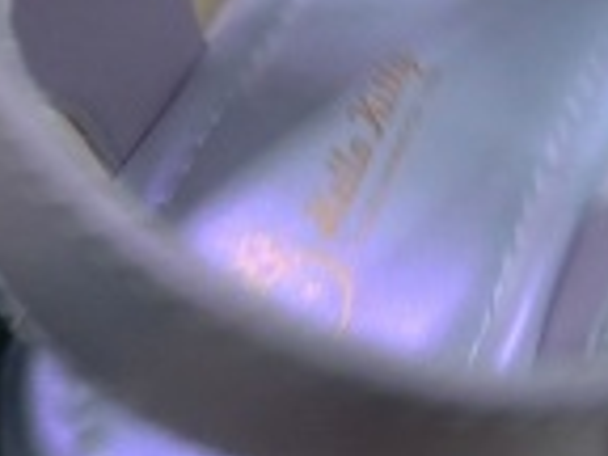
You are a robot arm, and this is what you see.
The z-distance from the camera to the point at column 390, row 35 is 11.3 cm.
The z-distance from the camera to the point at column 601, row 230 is 10.0 cm.
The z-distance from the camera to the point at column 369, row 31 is 11.3 cm.
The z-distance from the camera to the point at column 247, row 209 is 9.9 cm.
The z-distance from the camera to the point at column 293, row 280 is 9.6 cm.
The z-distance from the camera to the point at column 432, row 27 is 11.4 cm.
